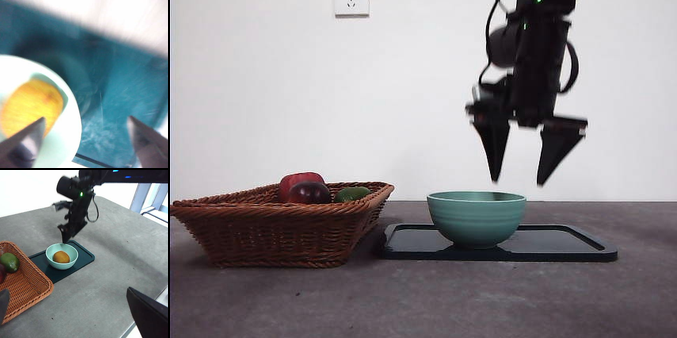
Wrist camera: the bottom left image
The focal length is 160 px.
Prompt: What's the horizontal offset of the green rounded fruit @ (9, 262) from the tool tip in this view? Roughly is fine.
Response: Left by 0.19 m.

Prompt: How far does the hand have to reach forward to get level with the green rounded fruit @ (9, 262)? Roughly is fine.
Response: ~0.37 m.

